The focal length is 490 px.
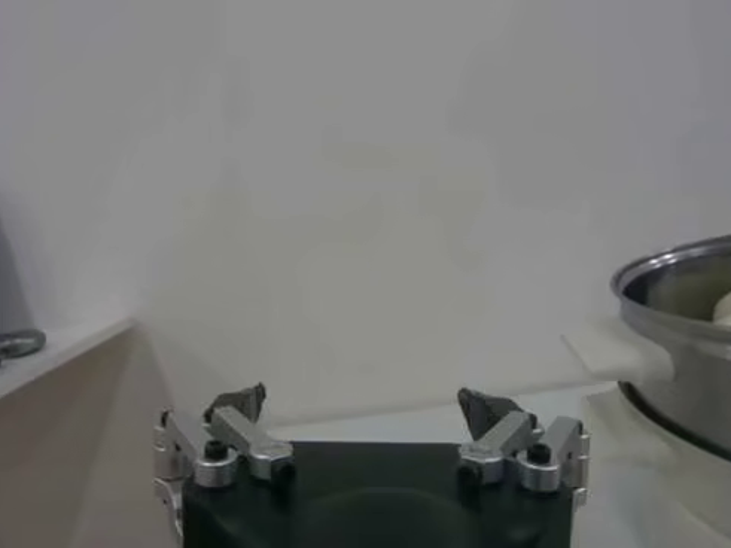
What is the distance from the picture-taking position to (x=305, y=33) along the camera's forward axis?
64.3 centimetres

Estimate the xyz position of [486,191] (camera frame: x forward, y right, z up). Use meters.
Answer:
(0.645, 0.155, 0.107)

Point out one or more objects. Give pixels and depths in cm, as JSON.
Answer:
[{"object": "steamer wall", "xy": [730, 387], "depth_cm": 25.9}]

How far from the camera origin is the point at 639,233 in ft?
2.080

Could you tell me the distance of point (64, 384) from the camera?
77.0 centimetres

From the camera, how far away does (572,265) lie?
2.128 feet

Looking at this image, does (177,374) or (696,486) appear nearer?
(696,486)

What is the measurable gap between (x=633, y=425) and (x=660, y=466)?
0.029 m

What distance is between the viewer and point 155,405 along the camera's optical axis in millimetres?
757

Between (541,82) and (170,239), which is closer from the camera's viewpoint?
(541,82)

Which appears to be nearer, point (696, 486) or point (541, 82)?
point (696, 486)

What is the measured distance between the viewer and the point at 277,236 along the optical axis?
68.7 centimetres

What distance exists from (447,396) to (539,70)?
1.445ft

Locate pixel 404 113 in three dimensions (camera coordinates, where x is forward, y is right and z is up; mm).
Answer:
(642, 49, 207)

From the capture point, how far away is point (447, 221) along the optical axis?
0.657m

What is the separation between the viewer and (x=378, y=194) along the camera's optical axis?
661 mm

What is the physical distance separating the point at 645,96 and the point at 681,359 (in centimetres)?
44.8

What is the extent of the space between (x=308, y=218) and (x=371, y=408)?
28.7 cm
